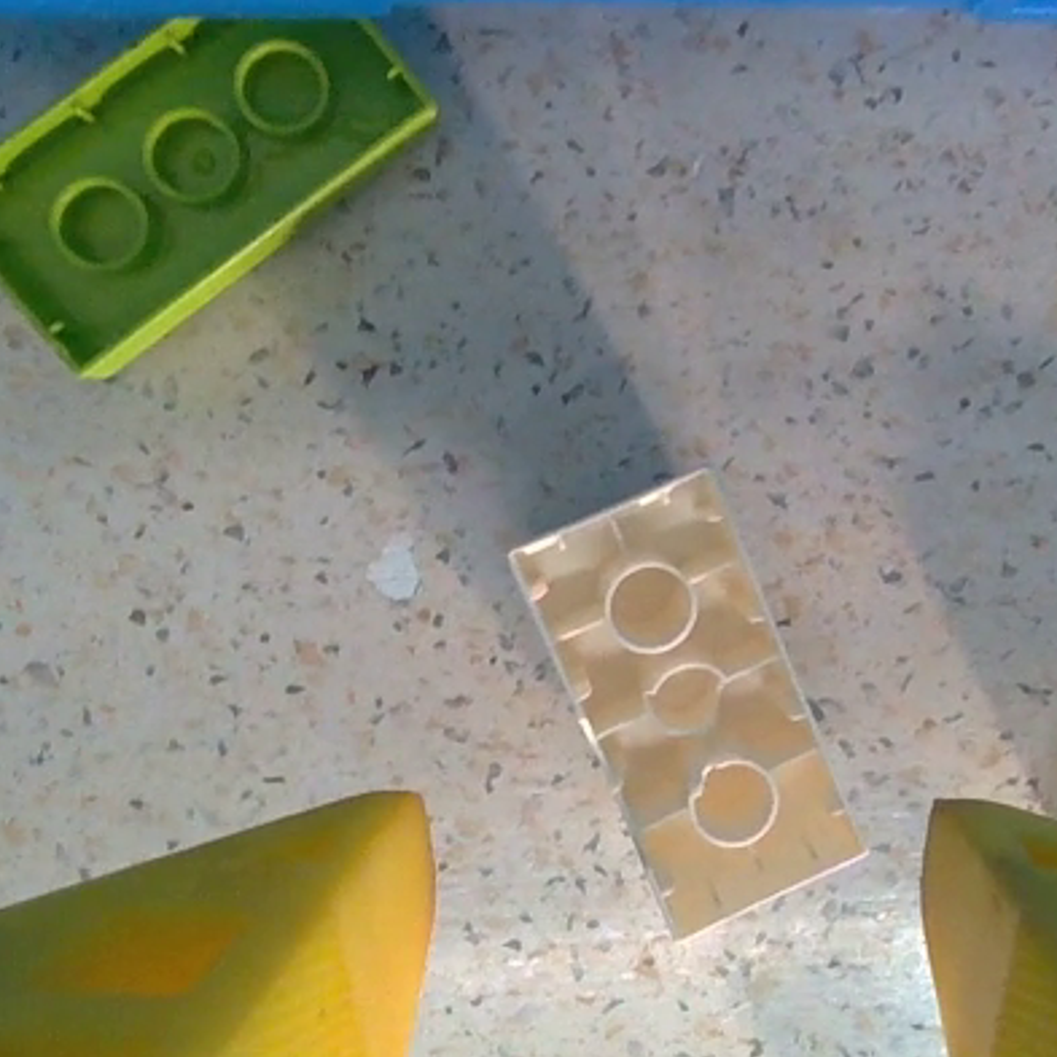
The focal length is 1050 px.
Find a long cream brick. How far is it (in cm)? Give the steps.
Location: (684, 700)
Edge pixels: (607, 512), (773, 897)
Span in the image = sqrt((773 - 607)^2 + (897 - 512)^2) = 419 px
True span ≈ 6.3 cm
Distance from the camera = focal length * true span / span in the image = 1050 * 6.3 / 419 = 15.8 cm
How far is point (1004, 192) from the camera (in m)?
0.176
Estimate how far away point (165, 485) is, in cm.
16.1
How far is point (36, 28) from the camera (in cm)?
15.4
